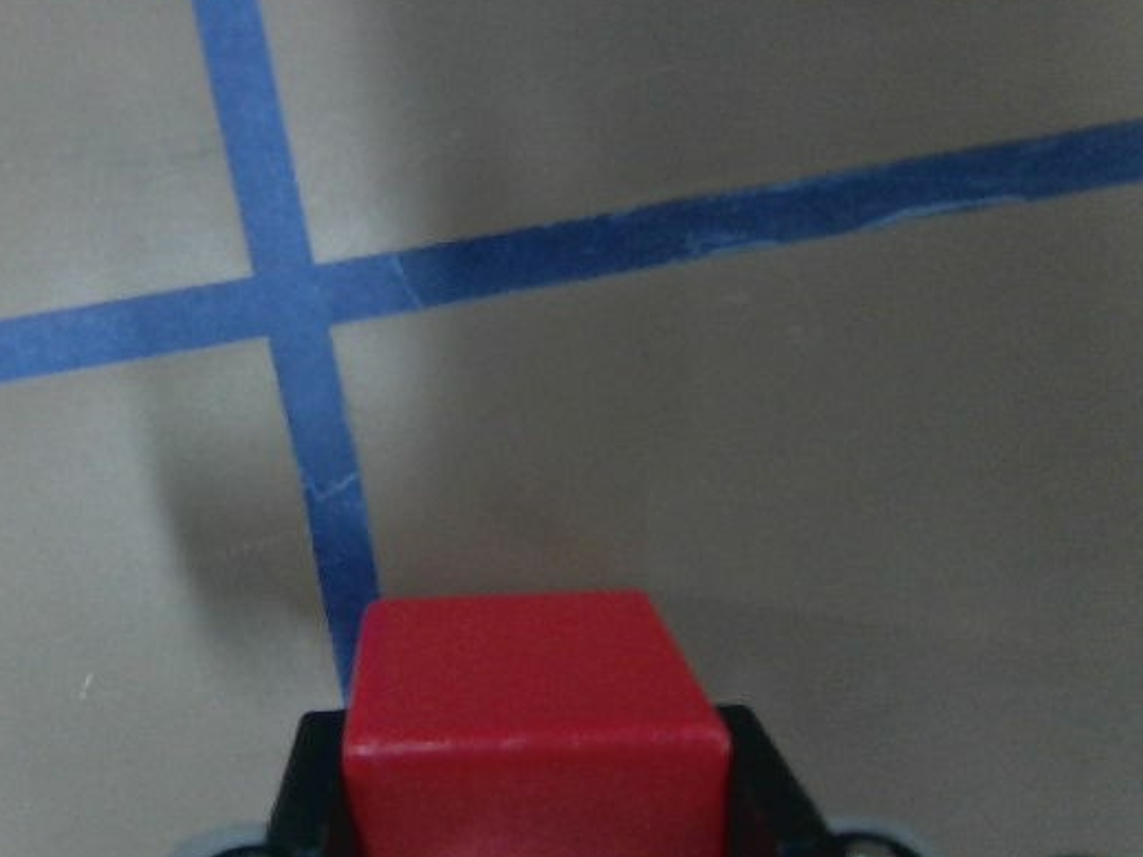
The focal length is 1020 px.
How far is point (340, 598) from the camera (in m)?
0.183
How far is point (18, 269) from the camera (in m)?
0.170
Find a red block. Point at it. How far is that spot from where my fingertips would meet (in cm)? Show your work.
Where the fingertips would meet: at (523, 761), depth ≈ 16.0 cm
Red block: at (538, 750), depth ≈ 12.8 cm
Ahead = object depth - fingertip depth = 12.8 - 16.0 = -3.2 cm
Right of the fingertips ≈ 0.0 cm
Down from the fingertips ≈ -1.3 cm
Straight-line distance = sqrt(ahead^2 + right^2 + down^2) = sqrt((-3.2)^2 + 0.0^2 + (-1.3)^2) = 3.5 cm
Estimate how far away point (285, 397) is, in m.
0.176
